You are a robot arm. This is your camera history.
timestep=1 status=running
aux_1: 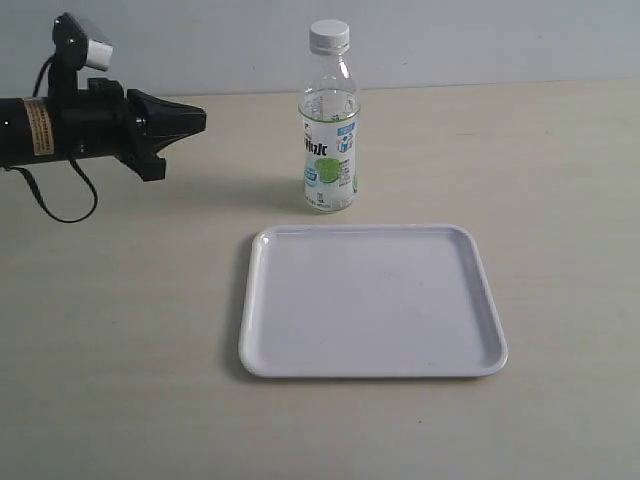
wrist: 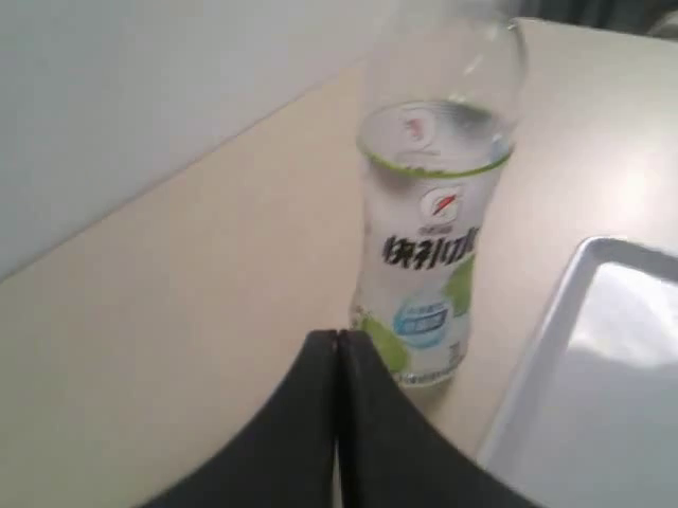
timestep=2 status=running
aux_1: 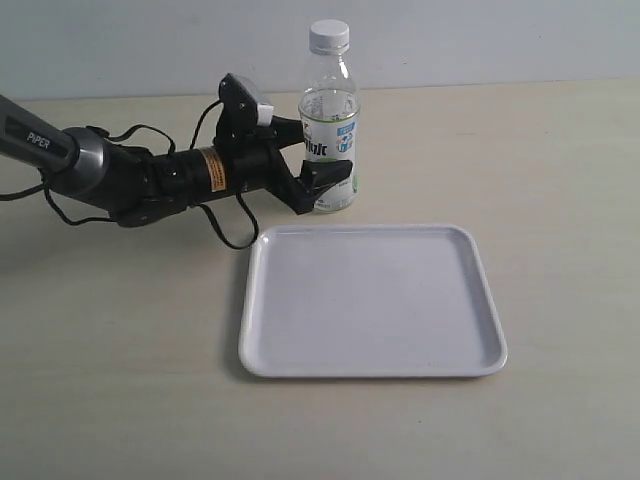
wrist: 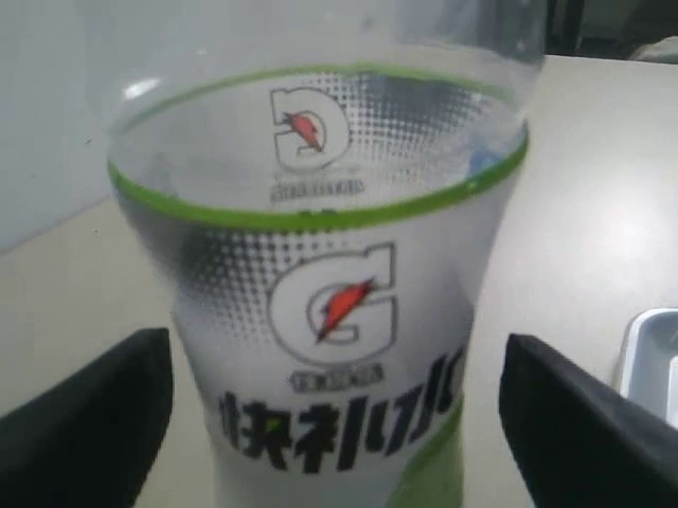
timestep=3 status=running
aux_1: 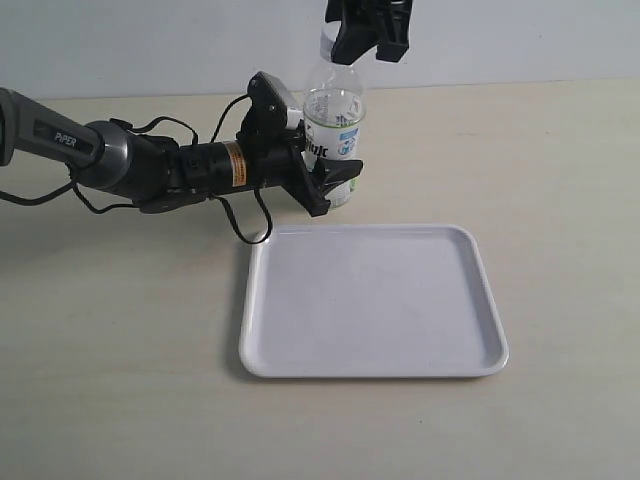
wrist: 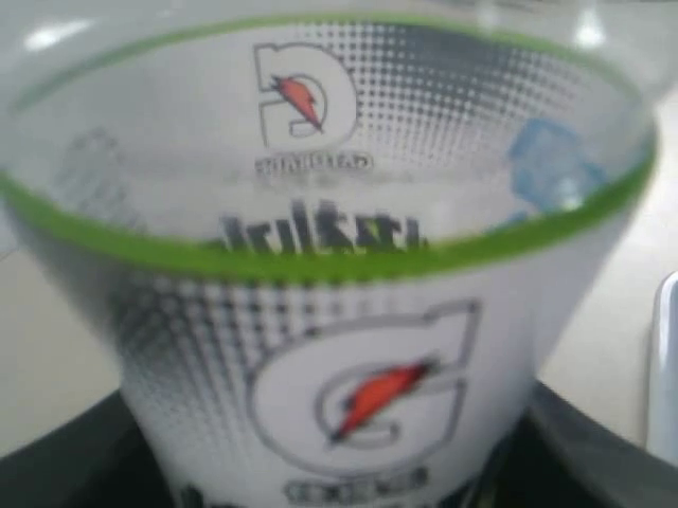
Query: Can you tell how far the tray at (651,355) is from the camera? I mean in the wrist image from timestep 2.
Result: 21.8cm.
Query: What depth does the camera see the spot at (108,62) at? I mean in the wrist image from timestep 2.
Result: Looks like 34.6cm.
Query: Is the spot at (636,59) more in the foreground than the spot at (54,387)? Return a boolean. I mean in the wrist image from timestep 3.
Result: false
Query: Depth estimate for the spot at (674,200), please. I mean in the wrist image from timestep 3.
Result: 26.7cm.
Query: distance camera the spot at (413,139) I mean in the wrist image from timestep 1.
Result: Estimated at 21.5cm.
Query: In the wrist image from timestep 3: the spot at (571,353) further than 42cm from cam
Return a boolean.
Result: false
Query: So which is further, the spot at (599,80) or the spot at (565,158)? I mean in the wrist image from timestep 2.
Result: My answer is the spot at (599,80).
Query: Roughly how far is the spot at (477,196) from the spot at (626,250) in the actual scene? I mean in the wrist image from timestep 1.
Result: My estimate is 20.0cm.
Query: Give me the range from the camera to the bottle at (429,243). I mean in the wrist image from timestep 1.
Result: Its depth is about 23.6cm.
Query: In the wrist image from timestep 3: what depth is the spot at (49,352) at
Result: 22.9cm from the camera.
